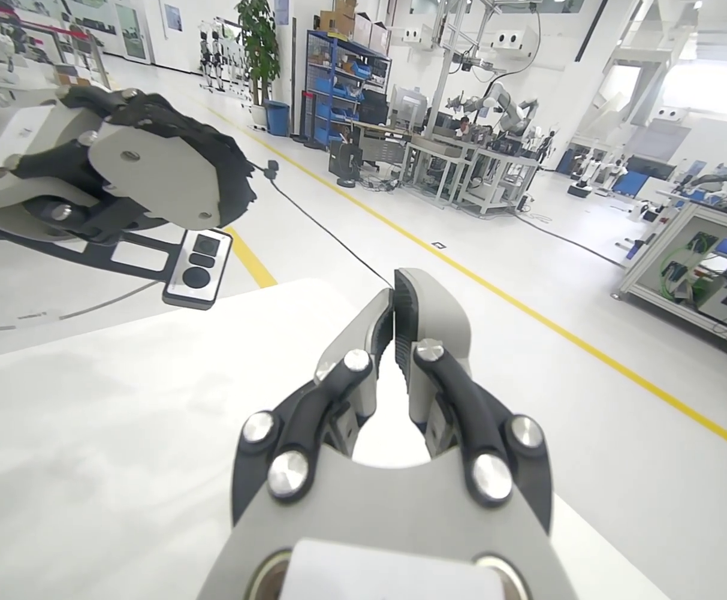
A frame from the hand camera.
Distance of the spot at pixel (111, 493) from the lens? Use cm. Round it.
30 centimeters
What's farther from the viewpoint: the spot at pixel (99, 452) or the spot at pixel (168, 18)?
the spot at pixel (168, 18)
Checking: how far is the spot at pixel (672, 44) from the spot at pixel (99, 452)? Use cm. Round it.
762 centimeters
